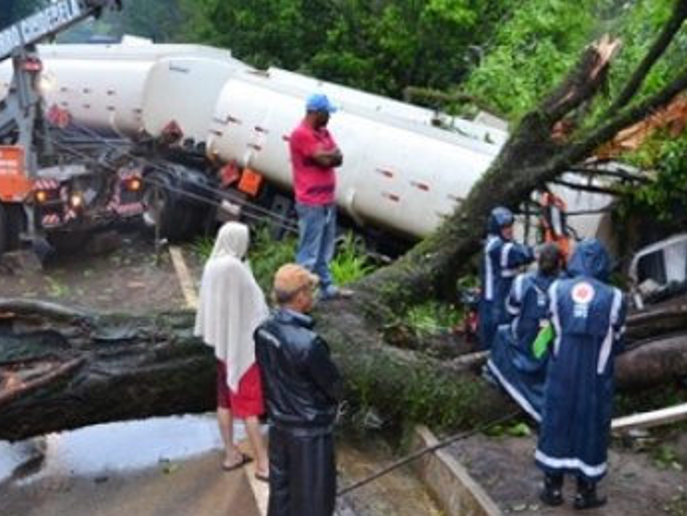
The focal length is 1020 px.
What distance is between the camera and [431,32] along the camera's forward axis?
63.8 ft

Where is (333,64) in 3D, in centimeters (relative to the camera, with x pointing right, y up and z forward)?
(-20, 387, 2032)

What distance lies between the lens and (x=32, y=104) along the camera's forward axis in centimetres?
1230

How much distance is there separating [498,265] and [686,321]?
140cm

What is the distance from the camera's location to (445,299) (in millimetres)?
9298

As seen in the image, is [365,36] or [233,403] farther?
[365,36]

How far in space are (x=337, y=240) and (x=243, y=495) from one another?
6.03 m

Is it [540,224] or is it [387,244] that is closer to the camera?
[540,224]

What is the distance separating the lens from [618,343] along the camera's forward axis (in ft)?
18.8

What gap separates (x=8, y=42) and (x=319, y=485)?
902cm

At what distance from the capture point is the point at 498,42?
695 inches

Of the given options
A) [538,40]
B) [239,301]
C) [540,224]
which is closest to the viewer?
[239,301]

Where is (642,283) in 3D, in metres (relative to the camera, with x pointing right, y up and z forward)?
(2.74, -0.23, 9.67)

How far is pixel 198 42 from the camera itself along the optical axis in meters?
25.7

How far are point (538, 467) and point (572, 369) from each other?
0.69 meters

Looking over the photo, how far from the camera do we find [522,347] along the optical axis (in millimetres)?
6859

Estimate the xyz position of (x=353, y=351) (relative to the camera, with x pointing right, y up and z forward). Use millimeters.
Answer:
(64, -642, 7029)

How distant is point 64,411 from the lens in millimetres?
6435

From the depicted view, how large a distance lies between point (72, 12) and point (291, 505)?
8.51 metres

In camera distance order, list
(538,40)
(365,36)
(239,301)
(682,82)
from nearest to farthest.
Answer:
(239,301) → (682,82) → (538,40) → (365,36)

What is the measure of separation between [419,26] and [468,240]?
38.1 ft

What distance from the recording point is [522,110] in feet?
44.9

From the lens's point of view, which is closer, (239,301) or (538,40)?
(239,301)
